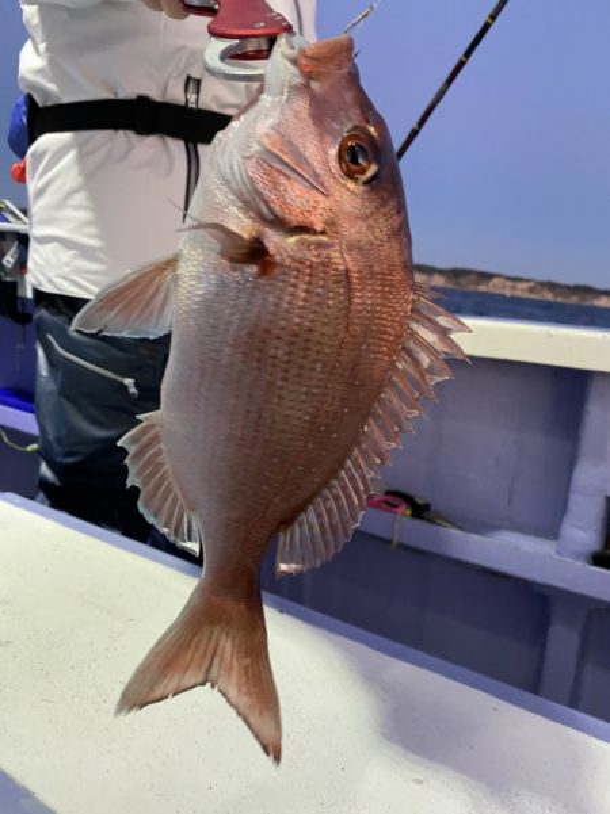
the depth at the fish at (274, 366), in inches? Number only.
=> 31.9
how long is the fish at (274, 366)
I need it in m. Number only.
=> 0.474
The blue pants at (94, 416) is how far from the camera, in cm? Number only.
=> 134.3
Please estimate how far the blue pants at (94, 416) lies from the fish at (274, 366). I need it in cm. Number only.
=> 58.0
